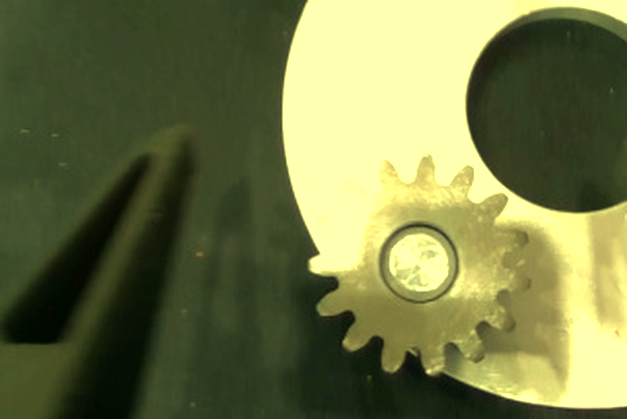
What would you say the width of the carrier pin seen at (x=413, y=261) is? 0.6 inches
